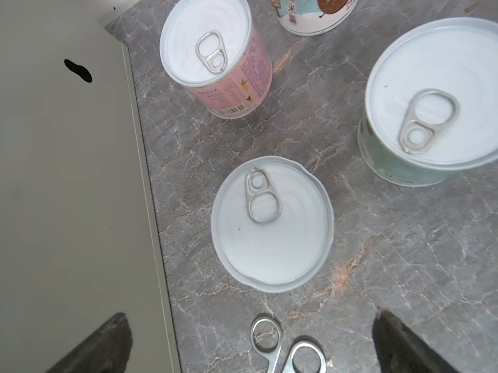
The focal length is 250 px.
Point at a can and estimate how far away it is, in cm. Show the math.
Location: (271, 223)
Endpoints: (253, 287), (292, 160)
Span in the image = √((292 − 253)² + (287 − 160)²) = 133 px
True span ≈ 7.5 cm
Depth = focal length × true span ÷ span in the image = 250 × 7.5 ÷ 133 = 14.1 cm
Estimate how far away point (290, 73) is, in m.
0.222
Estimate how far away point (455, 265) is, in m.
0.165
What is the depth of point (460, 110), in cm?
12.4
